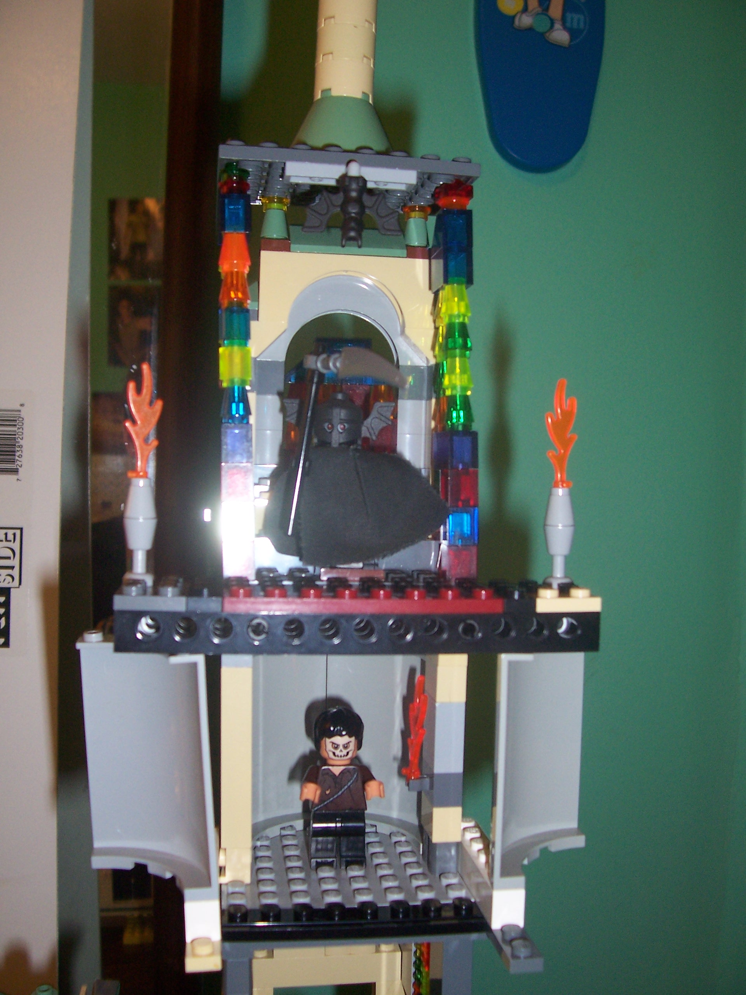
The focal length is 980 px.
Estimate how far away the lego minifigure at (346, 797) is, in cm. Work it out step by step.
Opposite edges: (335, 707), (346, 866)
True size ≈ 4.3 cm
Apparent size = √((346 − 335)² + (866 − 707)²) = 159 px
Distance = focal length × true size ÷ apparent size = 980 × 4.3 ÷ 159 = 26.5 cm
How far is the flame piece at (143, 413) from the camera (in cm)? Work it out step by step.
Opposite edges: (146, 362), (140, 478)
True size ≈ 2.7 cm
Apparent size = √((146 − 140)² + (478 − 362)²) = 116 px
Distance = focal length × true size ÷ apparent size = 980 × 2.7 ÷ 116 = 22.8 cm
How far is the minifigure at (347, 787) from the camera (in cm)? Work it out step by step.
Opposite edges: (335, 706), (346, 866)
True size ≈ 4.3 cm
Apparent size = √((346 − 335)² + (866 − 706)²) = 160 px
Distance = focal length × true size ÷ apparent size = 980 × 4.3 ÷ 160 = 26.3 cm
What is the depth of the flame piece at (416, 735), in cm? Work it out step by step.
Opposite edges: (421, 674), (408, 783)
True size ≈ 2.9 cm
Apparent size = √((421 − 408)² + (783 − 674)²) = 110 px
Distance = focal length × true size ÷ apparent size = 980 × 2.9 ÷ 110 = 25.8 cm
